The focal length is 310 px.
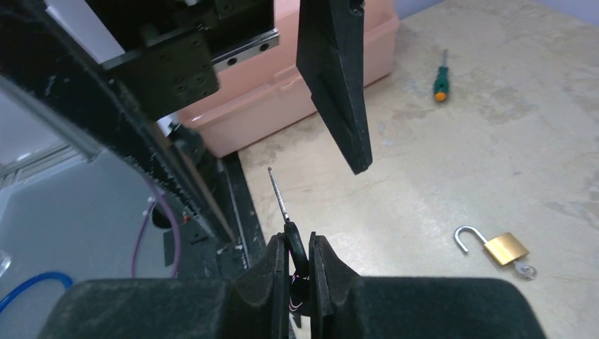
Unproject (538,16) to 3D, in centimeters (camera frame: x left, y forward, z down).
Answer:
(-47.5, 61.7, -32.0)

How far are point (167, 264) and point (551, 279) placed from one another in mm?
519

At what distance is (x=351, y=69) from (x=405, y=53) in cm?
59.7

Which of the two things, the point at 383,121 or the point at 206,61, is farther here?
the point at 383,121

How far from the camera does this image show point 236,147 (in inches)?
23.46

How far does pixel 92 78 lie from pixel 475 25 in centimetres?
76.3

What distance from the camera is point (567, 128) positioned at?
45.1cm

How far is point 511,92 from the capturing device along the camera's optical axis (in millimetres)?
519

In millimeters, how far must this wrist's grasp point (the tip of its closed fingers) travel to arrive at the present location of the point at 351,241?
304

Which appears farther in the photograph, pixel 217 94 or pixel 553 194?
pixel 217 94

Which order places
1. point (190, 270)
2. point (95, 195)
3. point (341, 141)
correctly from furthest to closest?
1. point (95, 195)
2. point (190, 270)
3. point (341, 141)

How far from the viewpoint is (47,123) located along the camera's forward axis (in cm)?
62.8

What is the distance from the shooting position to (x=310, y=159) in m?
0.55

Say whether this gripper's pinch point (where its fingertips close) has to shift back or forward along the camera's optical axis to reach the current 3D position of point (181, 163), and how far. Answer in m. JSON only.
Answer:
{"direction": "back", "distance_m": 0.021}

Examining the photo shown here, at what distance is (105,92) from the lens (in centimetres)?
9.9

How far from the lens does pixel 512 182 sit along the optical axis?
424mm

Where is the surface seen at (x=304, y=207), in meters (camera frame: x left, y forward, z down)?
(0.002, 0.490, 0.055)

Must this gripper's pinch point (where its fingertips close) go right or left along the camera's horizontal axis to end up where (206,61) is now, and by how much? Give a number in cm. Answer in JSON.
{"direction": "left", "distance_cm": 4.4}

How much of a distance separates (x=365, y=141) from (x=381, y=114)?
444 millimetres

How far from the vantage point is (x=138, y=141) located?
0.11 m

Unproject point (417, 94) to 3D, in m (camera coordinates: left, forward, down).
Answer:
(-0.210, 0.573, -0.147)

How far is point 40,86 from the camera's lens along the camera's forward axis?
0.09 meters

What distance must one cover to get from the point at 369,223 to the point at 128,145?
37.8 cm

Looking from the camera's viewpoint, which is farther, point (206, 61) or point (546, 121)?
point (546, 121)

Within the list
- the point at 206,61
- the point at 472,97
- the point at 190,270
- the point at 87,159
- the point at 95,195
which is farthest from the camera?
the point at 87,159

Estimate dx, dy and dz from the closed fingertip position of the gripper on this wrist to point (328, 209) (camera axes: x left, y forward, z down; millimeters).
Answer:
(-38, 328, 29)

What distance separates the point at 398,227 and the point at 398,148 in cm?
14.4
